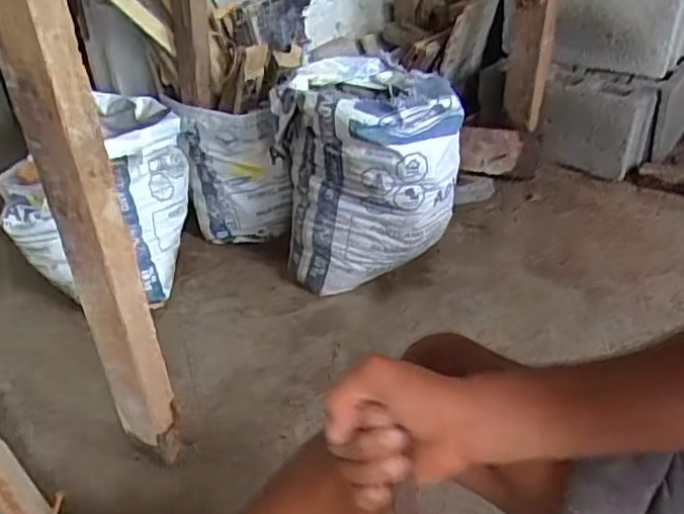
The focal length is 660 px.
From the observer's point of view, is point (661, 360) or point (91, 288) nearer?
point (661, 360)

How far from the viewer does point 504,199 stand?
152.3 cm

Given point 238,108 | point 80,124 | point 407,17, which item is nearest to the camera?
point 80,124

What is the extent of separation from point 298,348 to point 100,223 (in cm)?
49.0

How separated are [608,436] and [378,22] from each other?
172.6cm

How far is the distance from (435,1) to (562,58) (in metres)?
0.560

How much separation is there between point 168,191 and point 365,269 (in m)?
0.410

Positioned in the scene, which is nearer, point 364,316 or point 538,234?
point 364,316

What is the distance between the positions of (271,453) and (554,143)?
1059mm

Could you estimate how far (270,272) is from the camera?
133.5 centimetres

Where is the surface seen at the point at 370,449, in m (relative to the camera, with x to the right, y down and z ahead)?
(0.018, 0.121, 0.412)

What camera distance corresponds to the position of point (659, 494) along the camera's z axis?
0.430 m

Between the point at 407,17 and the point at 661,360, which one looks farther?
the point at 407,17

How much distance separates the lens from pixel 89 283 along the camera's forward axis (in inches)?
30.00

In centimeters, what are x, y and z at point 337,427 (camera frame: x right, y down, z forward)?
(-0.3, 10.7, 41.0)

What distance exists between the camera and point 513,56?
5.182 feet

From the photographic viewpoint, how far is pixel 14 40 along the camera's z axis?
59.5cm

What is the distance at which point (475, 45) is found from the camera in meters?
1.696

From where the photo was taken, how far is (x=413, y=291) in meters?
1.247

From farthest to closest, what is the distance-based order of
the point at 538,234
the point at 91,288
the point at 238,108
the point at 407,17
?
the point at 407,17, the point at 538,234, the point at 238,108, the point at 91,288

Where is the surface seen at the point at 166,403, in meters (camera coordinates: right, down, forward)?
(-0.233, 0.194, 0.870)

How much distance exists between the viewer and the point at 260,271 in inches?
52.59

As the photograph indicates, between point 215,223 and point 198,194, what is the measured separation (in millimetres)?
68
